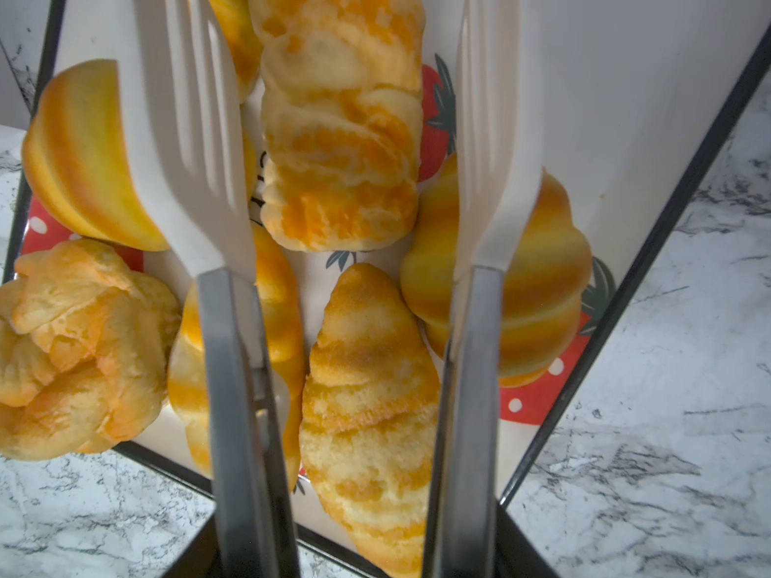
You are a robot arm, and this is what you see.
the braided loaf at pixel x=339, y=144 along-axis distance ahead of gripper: 49 millimetres
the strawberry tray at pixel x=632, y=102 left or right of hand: Right
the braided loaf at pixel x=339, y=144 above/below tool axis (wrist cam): 78 millimetres up
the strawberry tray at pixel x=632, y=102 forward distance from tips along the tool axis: 88 millimetres
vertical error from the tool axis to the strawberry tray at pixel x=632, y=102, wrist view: 89 millimetres up
